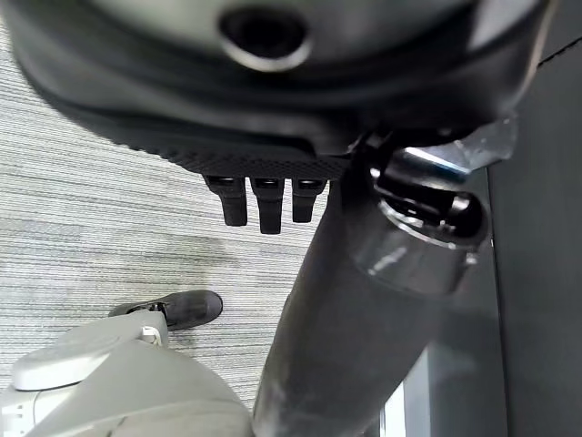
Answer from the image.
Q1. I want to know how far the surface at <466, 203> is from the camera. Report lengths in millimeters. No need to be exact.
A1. roughly 68 mm

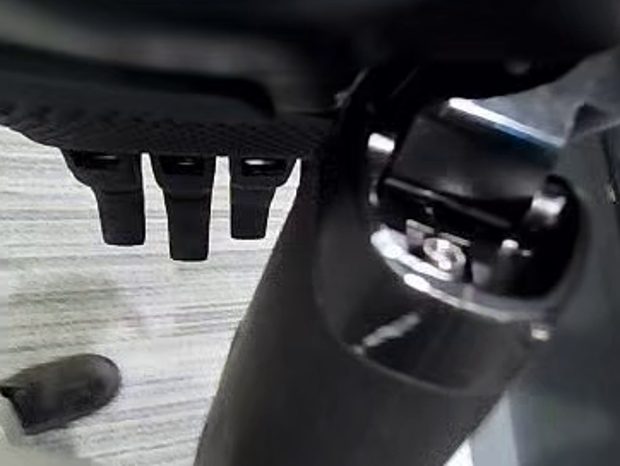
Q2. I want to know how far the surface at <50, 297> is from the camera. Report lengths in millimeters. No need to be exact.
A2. roughly 536 mm

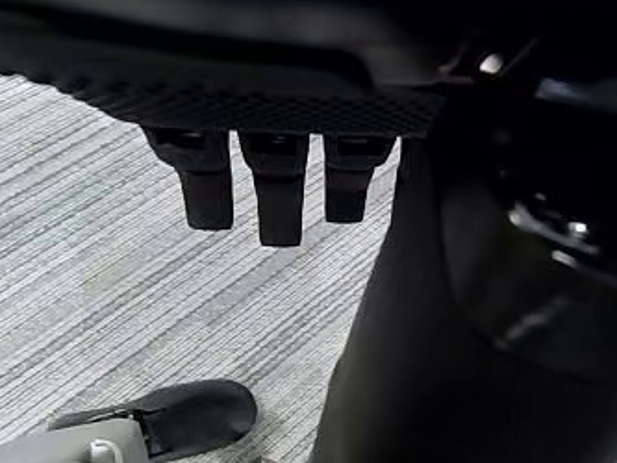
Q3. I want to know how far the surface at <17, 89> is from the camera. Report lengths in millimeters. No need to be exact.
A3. roughly 612 mm

